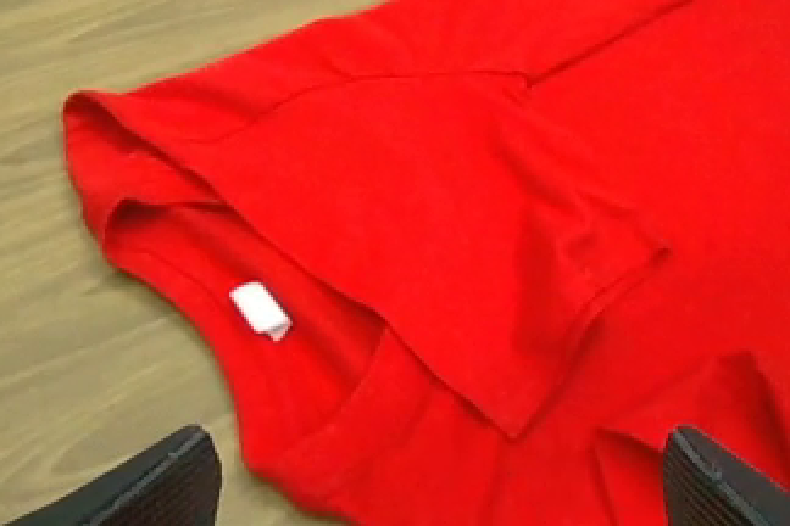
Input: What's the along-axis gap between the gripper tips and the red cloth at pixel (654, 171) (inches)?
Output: 12.7 in from the fingertips.
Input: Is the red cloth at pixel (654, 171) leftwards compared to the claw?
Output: Nope
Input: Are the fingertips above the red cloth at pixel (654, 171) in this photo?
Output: Nope.
